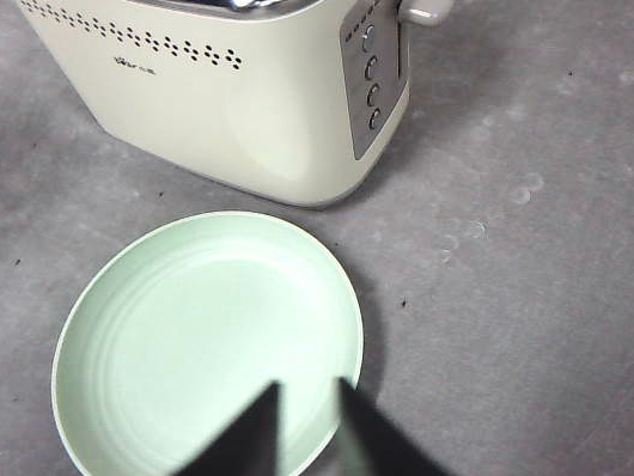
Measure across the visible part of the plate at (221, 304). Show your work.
Actual size ≈ 19.9 cm
Edges: (53, 371), (362, 338)
Apparent size = √((362 - 53)² + (371 - 338)²) = 311 px
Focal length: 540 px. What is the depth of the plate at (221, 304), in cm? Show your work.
Distance from the camera = focal length × actual size / apparent size = 540 × 19.9 / 311 = 34.6 cm
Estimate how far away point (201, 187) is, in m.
0.44
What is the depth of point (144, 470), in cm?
32.5
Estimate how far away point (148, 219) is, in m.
0.43
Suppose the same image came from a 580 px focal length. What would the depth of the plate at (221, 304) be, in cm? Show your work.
Distance from the camera = focal length × actual size / apparent size = 580 × 19.9 / 311 = 37.1 cm
